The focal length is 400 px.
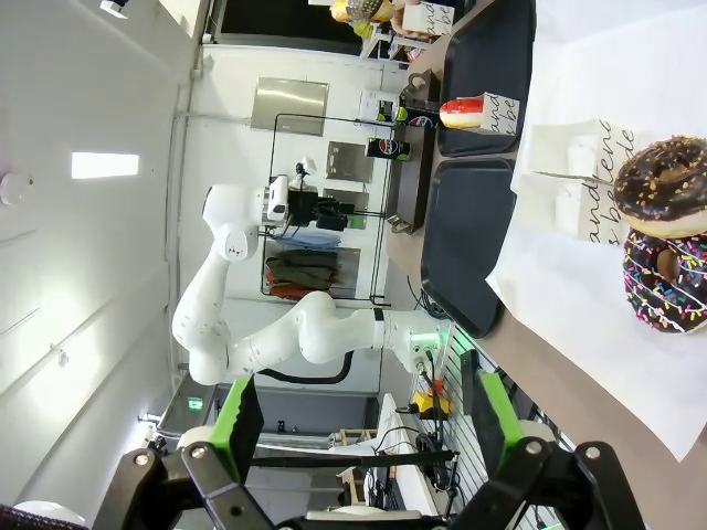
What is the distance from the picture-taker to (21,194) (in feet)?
5.576

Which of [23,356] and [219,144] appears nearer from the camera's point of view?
[23,356]

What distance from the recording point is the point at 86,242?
2473 millimetres

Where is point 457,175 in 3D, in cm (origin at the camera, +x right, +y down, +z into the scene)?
(18.9, -17.9, 70.0)

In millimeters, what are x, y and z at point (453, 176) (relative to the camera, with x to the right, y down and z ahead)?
(186, -182, 721)

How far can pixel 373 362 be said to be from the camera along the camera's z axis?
4.720m

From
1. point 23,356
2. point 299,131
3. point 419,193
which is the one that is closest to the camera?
point 419,193

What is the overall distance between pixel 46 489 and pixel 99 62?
306.6 centimetres

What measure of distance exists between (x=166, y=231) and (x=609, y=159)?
4.274m

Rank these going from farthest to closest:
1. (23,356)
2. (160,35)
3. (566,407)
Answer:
(160,35) → (23,356) → (566,407)

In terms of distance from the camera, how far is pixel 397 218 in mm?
1088

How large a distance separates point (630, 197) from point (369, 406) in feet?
16.462

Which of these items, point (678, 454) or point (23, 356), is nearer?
point (678, 454)

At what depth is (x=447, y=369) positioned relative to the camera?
40.67 inches

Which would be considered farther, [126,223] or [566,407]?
[126,223]

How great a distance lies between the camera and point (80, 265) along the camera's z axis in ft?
7.897

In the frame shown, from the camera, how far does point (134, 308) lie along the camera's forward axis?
3.295m

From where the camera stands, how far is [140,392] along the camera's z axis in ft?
11.469

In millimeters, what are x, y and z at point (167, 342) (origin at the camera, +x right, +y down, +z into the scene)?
(-2125, 795, 4161)

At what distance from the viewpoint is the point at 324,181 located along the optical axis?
413.1cm

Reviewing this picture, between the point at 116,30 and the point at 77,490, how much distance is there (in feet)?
11.718

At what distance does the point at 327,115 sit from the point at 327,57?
0.626 m

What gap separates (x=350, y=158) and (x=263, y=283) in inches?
65.59
